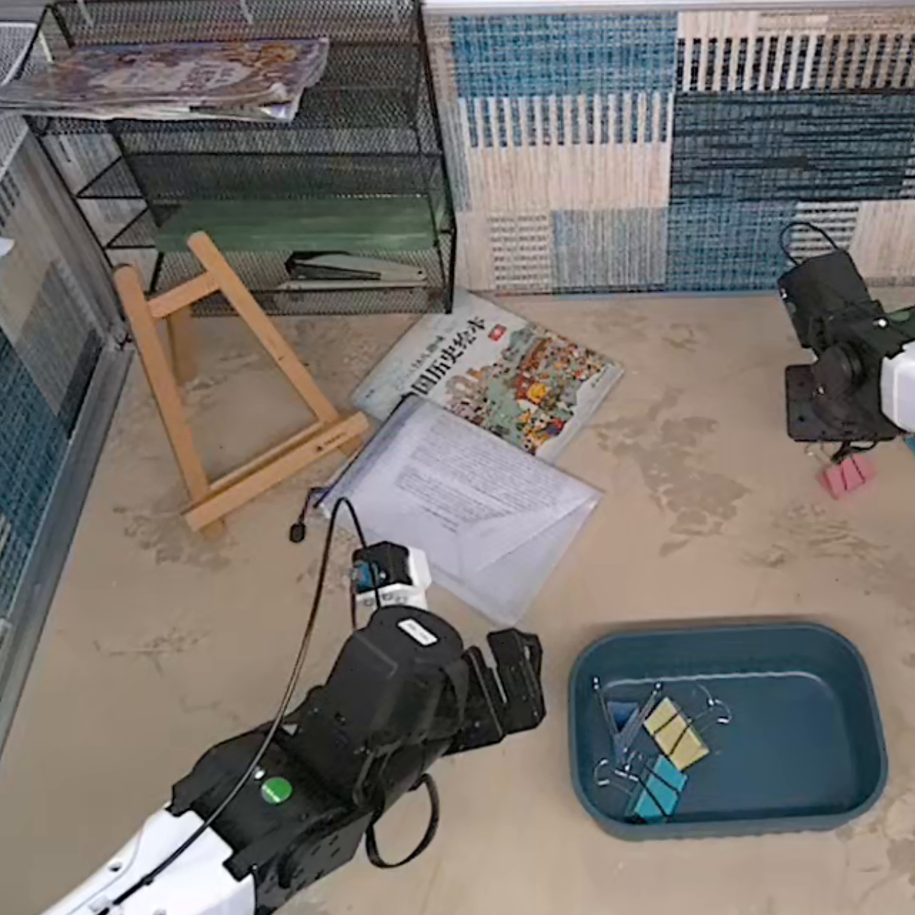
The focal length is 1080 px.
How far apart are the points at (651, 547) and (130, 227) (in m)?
0.605
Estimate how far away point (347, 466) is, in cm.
107.2
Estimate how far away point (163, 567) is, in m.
1.020
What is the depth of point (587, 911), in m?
0.827
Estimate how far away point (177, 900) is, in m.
0.508
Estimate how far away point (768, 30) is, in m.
1.020
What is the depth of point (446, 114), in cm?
107.6
